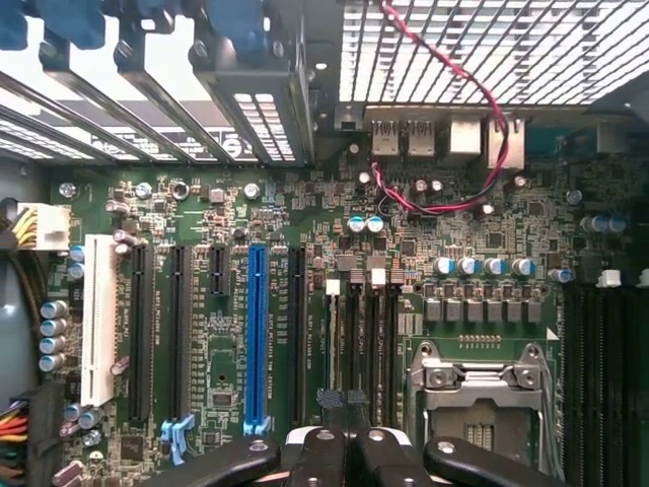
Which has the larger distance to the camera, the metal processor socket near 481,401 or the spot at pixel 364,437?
Farther: the metal processor socket near 481,401
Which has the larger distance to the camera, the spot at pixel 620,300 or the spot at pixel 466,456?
Farther: the spot at pixel 620,300
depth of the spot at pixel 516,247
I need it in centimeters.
21.2 cm or so.
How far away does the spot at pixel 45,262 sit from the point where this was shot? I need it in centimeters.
I'd say 21.2 cm.
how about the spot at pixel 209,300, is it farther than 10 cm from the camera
yes
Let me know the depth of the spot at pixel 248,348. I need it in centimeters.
That's 20.5 cm.
